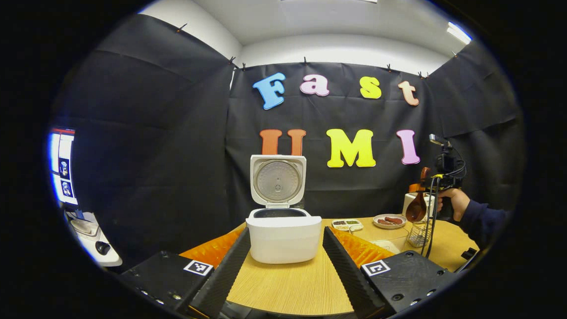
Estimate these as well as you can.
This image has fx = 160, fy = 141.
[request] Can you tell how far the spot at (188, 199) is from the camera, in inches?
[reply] I'd say 30.3 in.
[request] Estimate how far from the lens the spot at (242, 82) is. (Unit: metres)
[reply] Somewhere near 1.144 m.
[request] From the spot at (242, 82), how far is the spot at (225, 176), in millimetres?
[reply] Somewhere around 867 mm.
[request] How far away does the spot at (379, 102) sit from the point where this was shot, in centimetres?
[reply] Approximately 99.7 cm.
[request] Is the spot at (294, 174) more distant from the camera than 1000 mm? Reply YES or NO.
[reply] NO
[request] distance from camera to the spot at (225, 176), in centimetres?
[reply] Roughly 105.8 cm.
